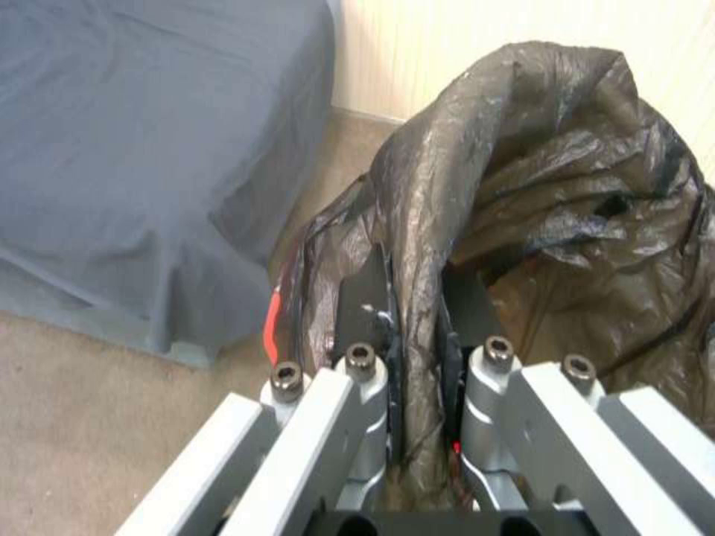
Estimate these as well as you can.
Any idea how far the spot at 122,197 is from the dark bag liner seen at 536,171 in centimetres? Reply in plain English.
The segment joining the spot at 122,197 and the dark bag liner seen at 536,171 has a length of 43cm.
Of the dark bag liner seen at 536,171 and the spot at 115,193, which is a longer way from the camera? Reply in plain English.
Of the dark bag liner seen at 536,171 and the spot at 115,193, the camera is farther from the spot at 115,193.
Would you say the spot at 202,109 lies more than 30cm from where the camera is?
Yes
